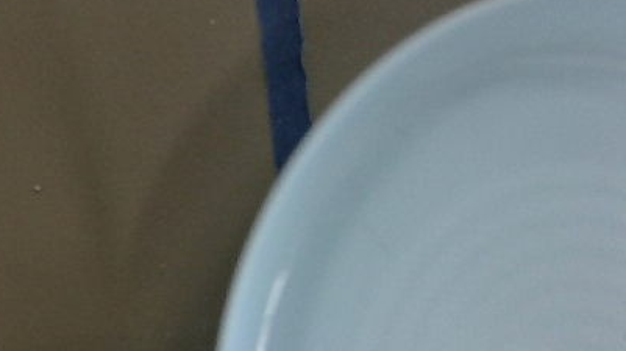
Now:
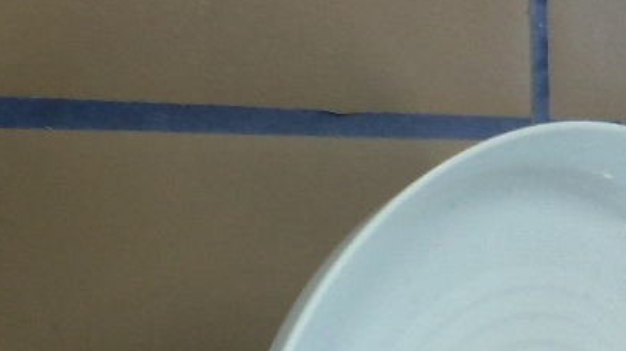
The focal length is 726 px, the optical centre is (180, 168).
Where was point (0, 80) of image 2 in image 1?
out of view
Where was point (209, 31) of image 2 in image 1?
out of view
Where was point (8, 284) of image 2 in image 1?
out of view
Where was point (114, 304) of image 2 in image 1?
out of view
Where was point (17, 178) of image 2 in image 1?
out of view
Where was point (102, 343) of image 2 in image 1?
out of view
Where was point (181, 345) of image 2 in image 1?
out of view
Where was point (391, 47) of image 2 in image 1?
out of view
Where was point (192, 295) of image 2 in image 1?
out of view
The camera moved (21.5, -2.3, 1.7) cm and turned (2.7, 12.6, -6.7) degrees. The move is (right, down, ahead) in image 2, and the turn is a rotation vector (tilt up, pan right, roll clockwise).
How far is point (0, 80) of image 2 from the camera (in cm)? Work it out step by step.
Same point in image 1: out of view, so can't triangulate
Depth by eye ≈ 22.0 cm
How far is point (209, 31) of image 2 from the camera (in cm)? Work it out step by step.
Same point in image 1: out of view, so can't triangulate
Depth by eye ≈ 24.6 cm
